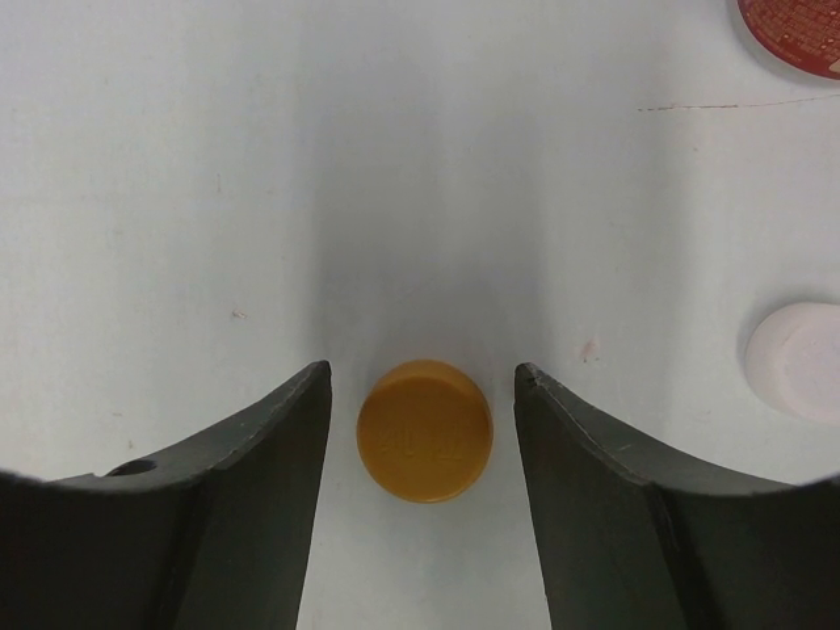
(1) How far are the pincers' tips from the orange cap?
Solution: 1.6 centimeters
